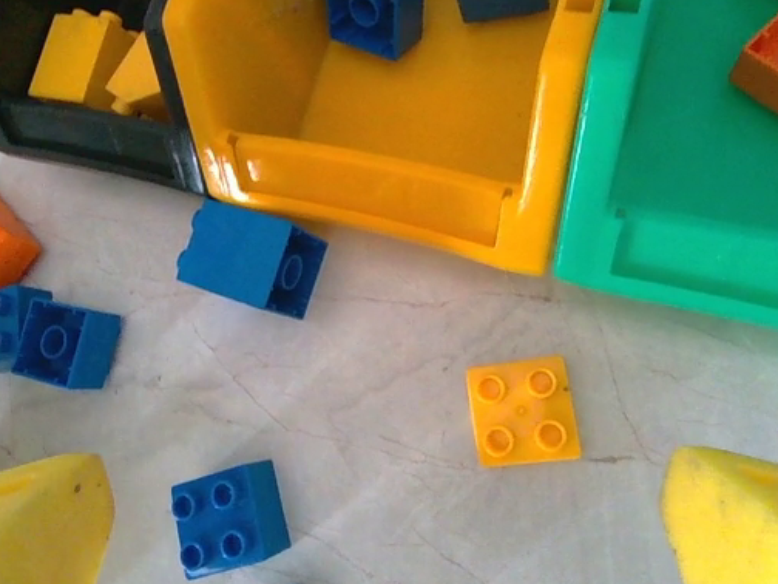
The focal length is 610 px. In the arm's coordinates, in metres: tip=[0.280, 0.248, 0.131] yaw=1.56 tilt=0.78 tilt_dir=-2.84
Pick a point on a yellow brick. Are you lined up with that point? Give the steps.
Yellow brick: at (524, 417)
Where the gripper would land, going straight down: (482, 453)
Error right in the picture ≈ 0.013 m
Error up in the picture ≈ 0.011 m
Picture right, in the arm's axes = (cos(yaw), sin(yaw)) = (cos(1.56), sin(1.56)) = (0.011, 1.000)
Picture up, in the arm's axes = (-sin(yaw), cos(yaw)) = (-1.000, 0.011)
Move = error right * picture right + error up * picture up = 0.013 * (0.011, 1.000) + 0.011 * (-1.000, 0.011) = (-0.011, 0.013) m
Target = tip + move = (0.280, 0.248) + (-0.011, 0.013) = (0.269, 0.261) m
Distance to move = sqrt((-0.011)^2 + 0.013^2) = 0.017 m
Lined up (within 0.02 m)? 0.017 < 0.02, so yes
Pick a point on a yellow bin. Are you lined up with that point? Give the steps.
Yellow bin: at (437, 147)
Where the gripper would land, going straight down: (482, 453)
Error right in the picture ≈ -0.011 m
Error up in the picture ≈ 0.108 m
Picture right, in the arm's axes = (cos(yaw), sin(yaw)) = (cos(1.56), sin(1.56)) = (0.011, 1.000)
Picture up, in the arm's axes = (-sin(yaw), cos(yaw)) = (-1.000, 0.011)
Move = error right * picture right + error up * picture up = -0.011 * (0.011, 1.000) + 0.108 * (-1.000, 0.011) = (-0.108, -0.010) m
Target = tip + move = (0.280, 0.248) + (-0.108, -0.010) = (0.172, 0.238) m
Distance to move = sqrt((-0.108)^2 + (-0.010)^2) = 0.108 m
Lined up (within 0.02 m)? 0.108 >= 0.02, so no
